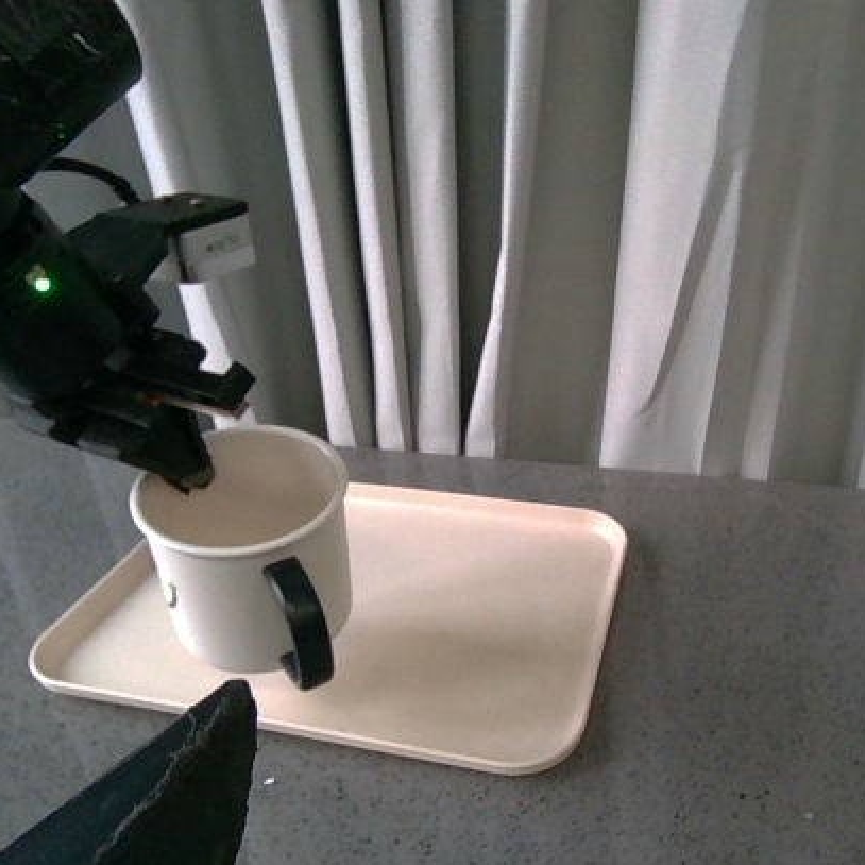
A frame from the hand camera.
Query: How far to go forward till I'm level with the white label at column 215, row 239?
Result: Looks like 29 cm.
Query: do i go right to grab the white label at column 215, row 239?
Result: nope
